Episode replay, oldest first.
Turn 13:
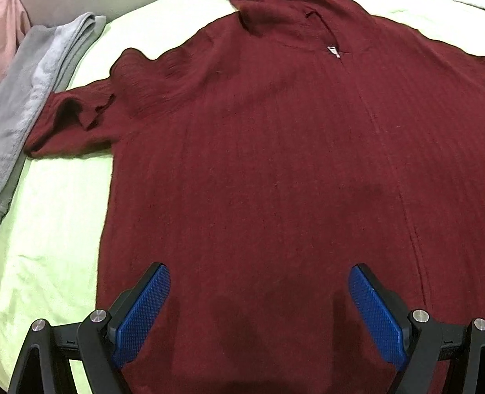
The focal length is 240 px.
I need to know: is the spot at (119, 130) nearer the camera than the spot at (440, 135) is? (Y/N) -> N.
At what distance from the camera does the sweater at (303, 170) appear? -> 16.9 cm.
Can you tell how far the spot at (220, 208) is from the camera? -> 16.5 cm.
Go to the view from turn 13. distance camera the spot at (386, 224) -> 13.8 cm.
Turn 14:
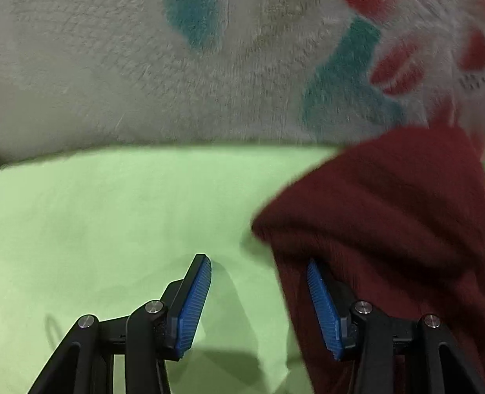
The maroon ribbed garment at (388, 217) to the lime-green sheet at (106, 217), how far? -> 14.7 cm.
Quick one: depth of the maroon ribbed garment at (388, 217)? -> 9.1 cm.
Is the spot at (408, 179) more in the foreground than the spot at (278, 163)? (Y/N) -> Y.
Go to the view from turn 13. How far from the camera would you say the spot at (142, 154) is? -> 19.9 cm.
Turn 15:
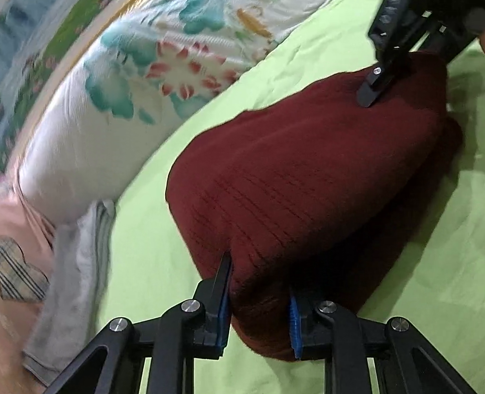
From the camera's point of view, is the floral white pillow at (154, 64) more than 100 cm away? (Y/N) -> N.
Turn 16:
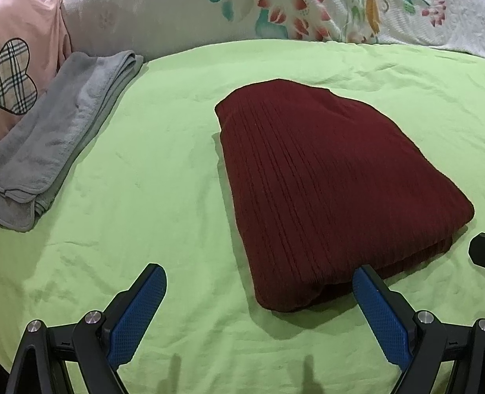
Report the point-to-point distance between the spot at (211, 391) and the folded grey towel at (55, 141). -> 46.1 cm.
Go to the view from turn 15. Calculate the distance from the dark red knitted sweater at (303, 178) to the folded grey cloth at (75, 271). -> 57.3 cm.
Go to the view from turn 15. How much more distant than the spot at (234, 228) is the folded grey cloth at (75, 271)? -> 33.7 cm.
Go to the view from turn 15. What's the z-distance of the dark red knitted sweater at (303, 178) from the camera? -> 11.5 cm.
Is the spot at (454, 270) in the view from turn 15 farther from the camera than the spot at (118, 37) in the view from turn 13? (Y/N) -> N.
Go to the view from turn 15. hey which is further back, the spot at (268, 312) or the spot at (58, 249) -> The spot at (58, 249).
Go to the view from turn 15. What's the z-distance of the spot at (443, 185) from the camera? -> 11.2 cm.
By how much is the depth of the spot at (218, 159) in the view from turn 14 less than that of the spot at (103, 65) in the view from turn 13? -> 17.7 cm.
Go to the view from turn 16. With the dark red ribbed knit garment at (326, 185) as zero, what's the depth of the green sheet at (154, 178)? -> 12.7 cm.
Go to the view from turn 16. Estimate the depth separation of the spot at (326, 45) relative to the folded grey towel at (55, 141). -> 14.1 cm.
